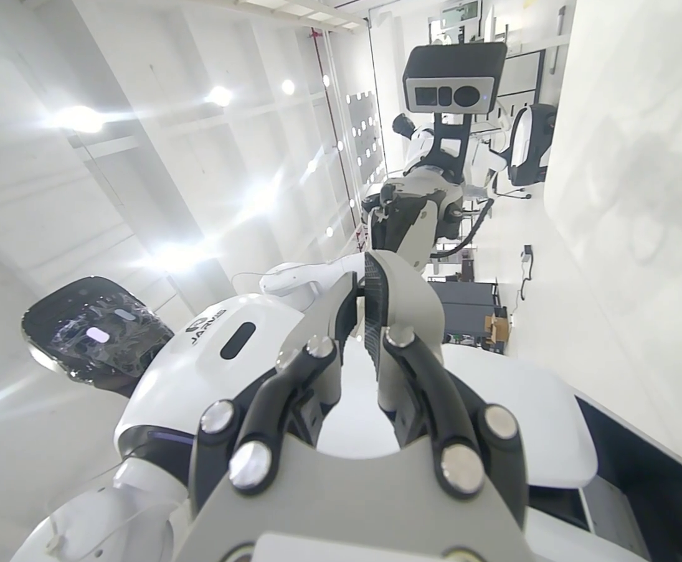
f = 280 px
Estimate the distance between the camera and the point at (x=175, y=246). Round it. Answer in a sentence. The camera is separated from the point at (x=175, y=246) by 4.5 meters.
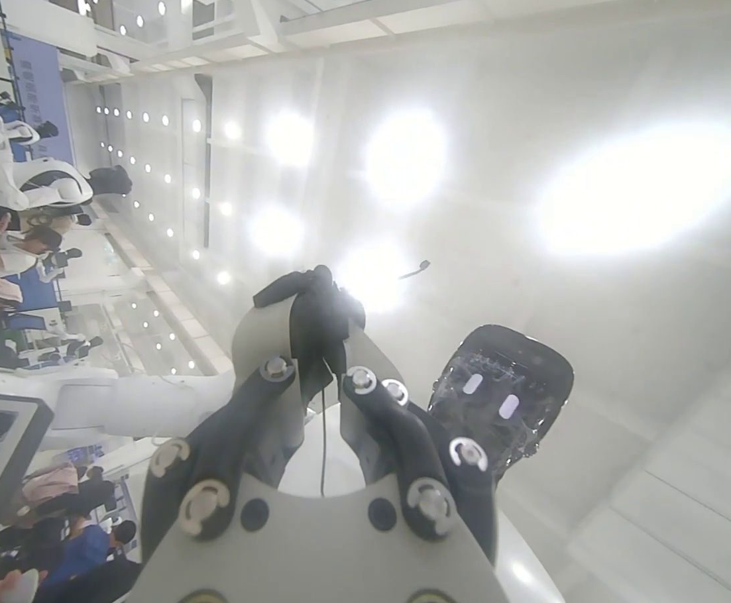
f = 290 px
Estimate the distance between the camera and the point at (x=471, y=432). Round it. Answer in a sentence. The camera is separated from the point at (x=471, y=432) by 0.4 meters.
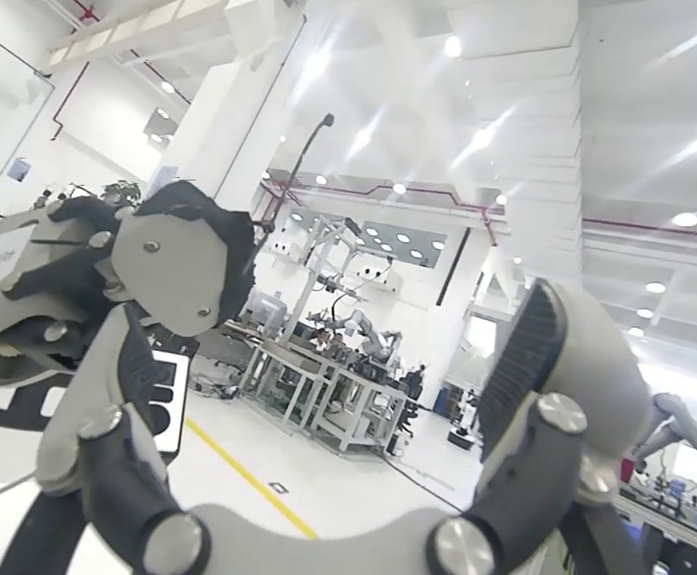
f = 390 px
Estimate the distance between the camera and the point at (x=292, y=423). Round it. Answer in a sentence. The camera is separated from the point at (x=292, y=423) by 3.9 meters.
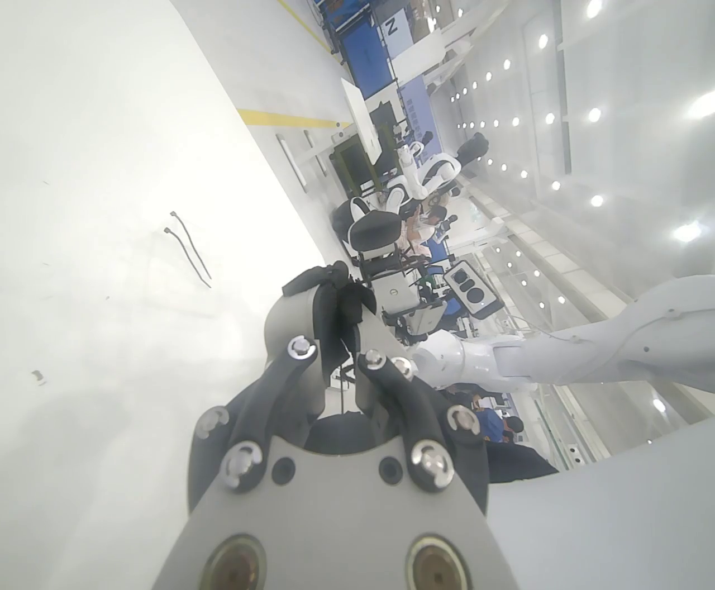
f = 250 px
Estimate the distance between the camera and the point at (x=547, y=50). Round it. Answer in a sentence. The camera is separated from the point at (x=547, y=50) by 4.1 meters.
